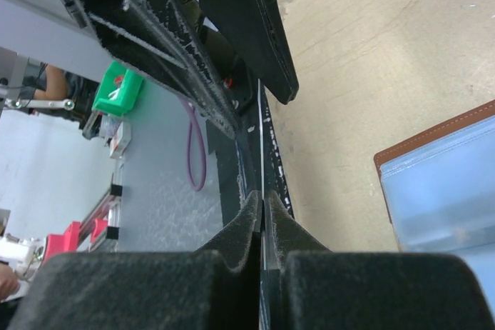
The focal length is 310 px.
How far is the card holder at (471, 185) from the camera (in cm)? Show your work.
Actual size ≈ 8.3 cm
Opposite edges: (455, 117), (489, 242)
Apparent size = √((489 − 455)² + (242 − 117)²) = 130 px
Depth = focal length × actual size ÷ apparent size = 310 × 8.3 ÷ 130 = 19.8 cm
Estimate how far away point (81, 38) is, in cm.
70.6
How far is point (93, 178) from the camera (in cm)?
277.0
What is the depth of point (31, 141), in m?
2.603
